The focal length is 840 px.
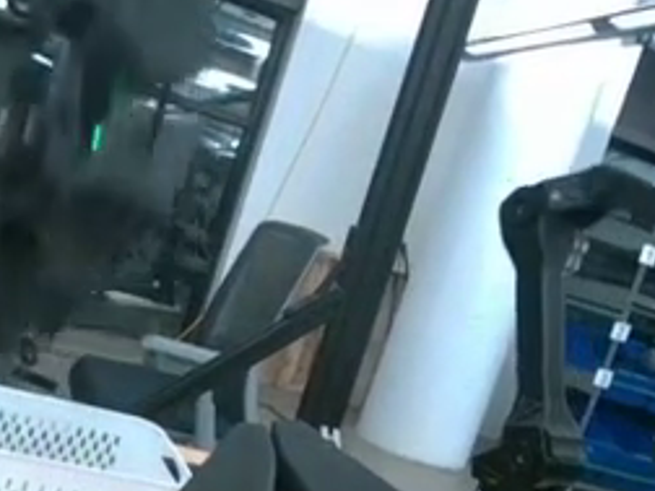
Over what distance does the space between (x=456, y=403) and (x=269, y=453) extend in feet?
14.61

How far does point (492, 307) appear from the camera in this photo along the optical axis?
4.38m

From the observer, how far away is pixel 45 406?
666mm

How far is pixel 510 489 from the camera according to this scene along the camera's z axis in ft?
2.90

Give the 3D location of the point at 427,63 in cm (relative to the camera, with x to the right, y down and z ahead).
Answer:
(8.7, -16.5, 80.7)

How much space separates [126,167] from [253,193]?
154.15 inches

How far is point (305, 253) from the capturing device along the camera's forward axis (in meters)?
2.27

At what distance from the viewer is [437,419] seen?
4429 millimetres

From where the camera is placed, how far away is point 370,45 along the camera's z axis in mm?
4518

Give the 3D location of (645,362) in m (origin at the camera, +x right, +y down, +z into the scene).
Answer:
(1.523, 0.577, 4.317)

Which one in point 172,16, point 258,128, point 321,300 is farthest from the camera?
point 258,128

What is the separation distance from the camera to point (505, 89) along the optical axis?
439.1 cm

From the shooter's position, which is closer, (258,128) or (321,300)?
(321,300)

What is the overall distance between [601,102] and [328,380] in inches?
152.14

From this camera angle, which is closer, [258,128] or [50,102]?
[50,102]

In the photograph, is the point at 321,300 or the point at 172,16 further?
the point at 321,300

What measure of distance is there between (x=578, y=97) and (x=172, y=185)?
13.373 ft

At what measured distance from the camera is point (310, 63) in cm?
446.8

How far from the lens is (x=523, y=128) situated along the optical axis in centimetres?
436.3

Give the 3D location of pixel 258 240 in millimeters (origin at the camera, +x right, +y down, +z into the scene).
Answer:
(-209, -14, 2484)

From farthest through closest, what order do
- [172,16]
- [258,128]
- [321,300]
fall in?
[258,128] > [321,300] > [172,16]

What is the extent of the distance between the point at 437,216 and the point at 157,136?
405.0 cm

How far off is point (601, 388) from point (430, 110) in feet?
12.33
